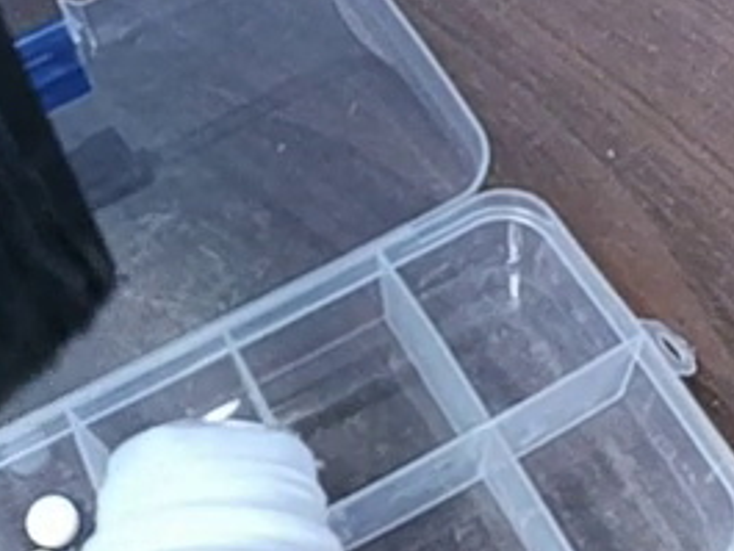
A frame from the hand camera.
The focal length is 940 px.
The z-distance from the camera to the spot at x=76, y=275 is 0.06m.
The z-distance from the camera to the spot at x=225, y=150 is 0.17m.
The z-distance from the camera to the spot at x=472, y=483 is 0.14m.
